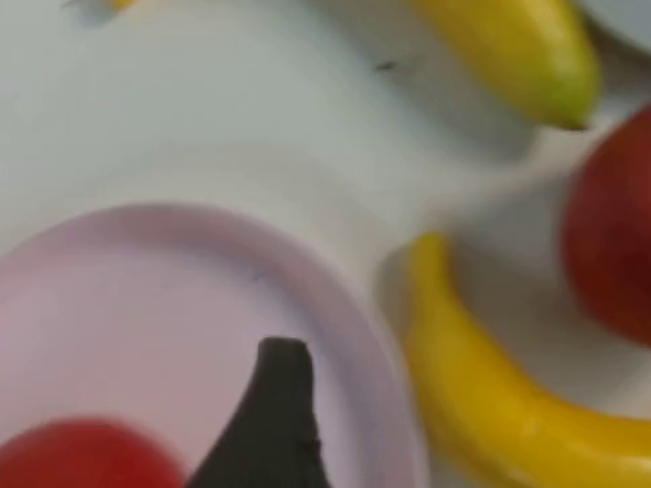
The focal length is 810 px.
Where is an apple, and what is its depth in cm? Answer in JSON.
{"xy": [619, 229], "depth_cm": 23.6}
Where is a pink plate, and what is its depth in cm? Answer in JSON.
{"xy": [129, 313], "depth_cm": 29.6}
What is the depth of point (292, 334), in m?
0.290
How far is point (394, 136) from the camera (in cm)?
30.1
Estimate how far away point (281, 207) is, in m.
0.300
